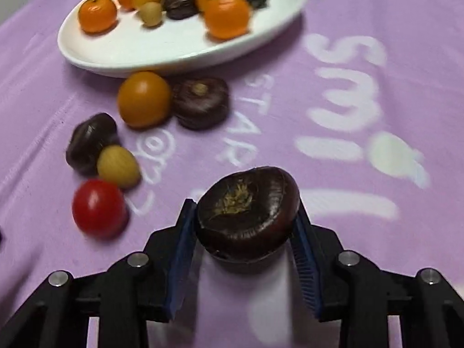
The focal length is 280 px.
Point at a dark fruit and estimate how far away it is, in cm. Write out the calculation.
Position in the image: (247, 212)
Edge pixels: (196, 231), (300, 201)
Size in the image = sqrt((300 - 196)^2 + (231 - 201)^2) = 108 px
True size ≈ 4.1 cm
Depth = focal length * true size / size in the image = 280 * 4.1 / 108 = 10.6 cm
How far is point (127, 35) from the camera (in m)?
0.253
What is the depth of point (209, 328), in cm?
10.5
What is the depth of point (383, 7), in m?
0.269
